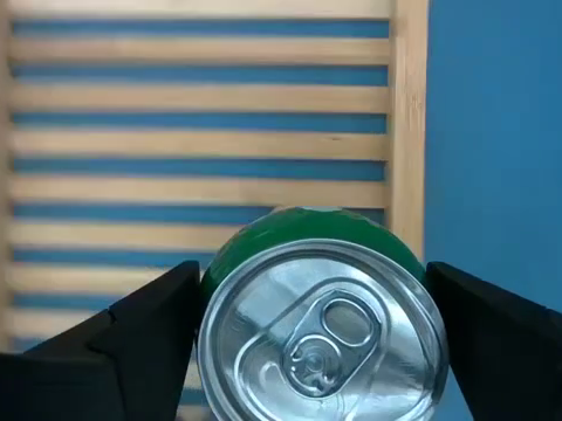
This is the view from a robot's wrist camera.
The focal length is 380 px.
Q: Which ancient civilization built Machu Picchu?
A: Machu Picchu was built by the Inca.
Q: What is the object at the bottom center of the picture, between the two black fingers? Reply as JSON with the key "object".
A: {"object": "drink can"}
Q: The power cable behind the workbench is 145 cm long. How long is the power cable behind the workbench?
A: 145 cm
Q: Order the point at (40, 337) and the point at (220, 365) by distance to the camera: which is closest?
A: The point at (220, 365)
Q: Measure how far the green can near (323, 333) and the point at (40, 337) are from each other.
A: 215 millimetres
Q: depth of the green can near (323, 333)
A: 90 millimetres
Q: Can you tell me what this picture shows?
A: A gripper with black fingers holds a green drink can, top facing the camera, above a slatted wooden rack on a blue surface.
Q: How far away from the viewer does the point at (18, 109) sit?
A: 226 millimetres
